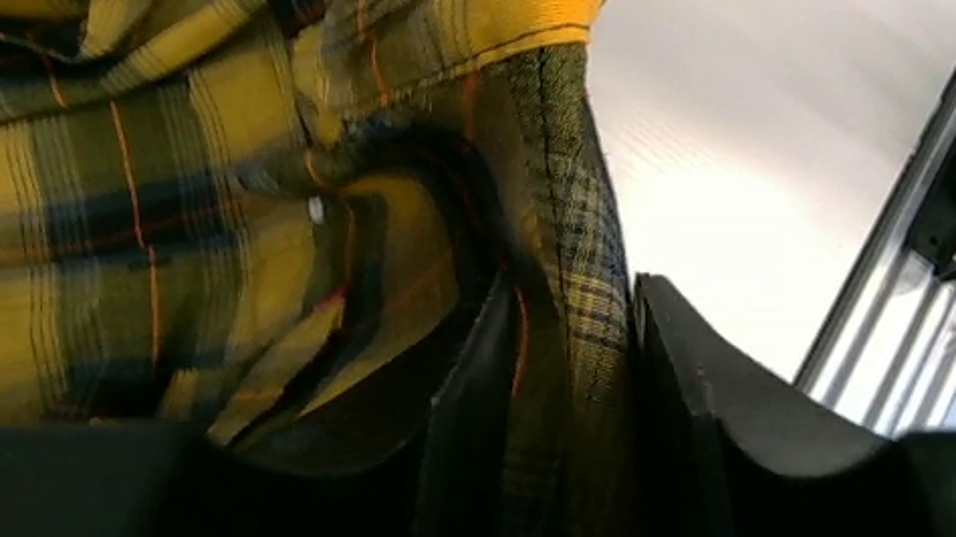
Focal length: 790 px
**Determine the axial distance between the fingertips and the yellow-and-black plaid shirt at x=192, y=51. Round it.**
Approximately 9 inches

**quick check: the yellow-and-black plaid shirt left or right of the tool tip**
Left

